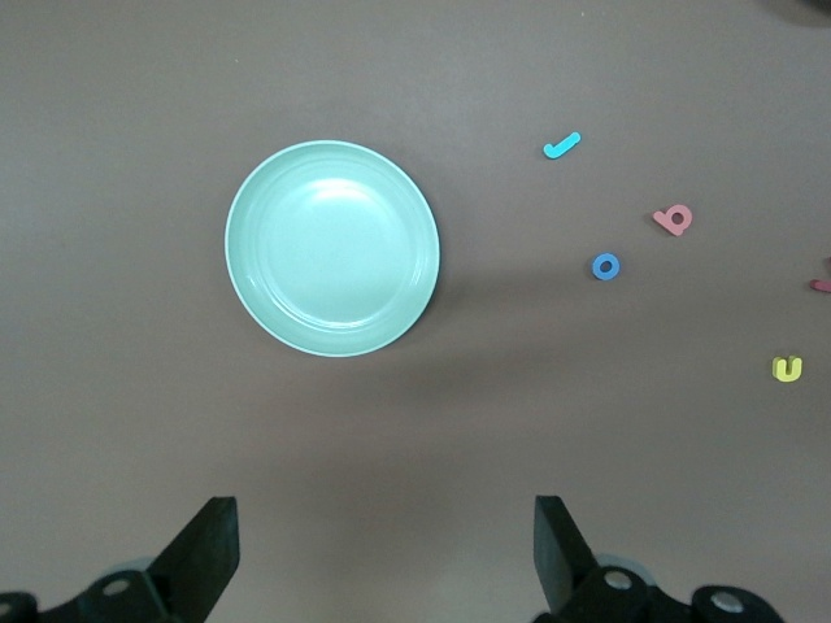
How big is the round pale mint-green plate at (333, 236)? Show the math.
True span ≈ 19.7 cm
Opposite edges: (254, 171), (410, 327)
Span in the image = √((410 − 254)² + (327 − 171)²) = 221 px
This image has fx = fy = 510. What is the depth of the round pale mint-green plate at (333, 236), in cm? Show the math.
Depth = focal length × true span ÷ span in the image = 510 × 19.7 ÷ 221 = 45.5 cm
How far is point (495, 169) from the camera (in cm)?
45.8
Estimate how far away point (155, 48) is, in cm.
44.5
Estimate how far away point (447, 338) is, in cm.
49.8
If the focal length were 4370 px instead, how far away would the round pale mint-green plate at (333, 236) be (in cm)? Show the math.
Depth = focal length × true span ÷ span in the image = 4370 × 19.7 ÷ 221 = 389.5 cm
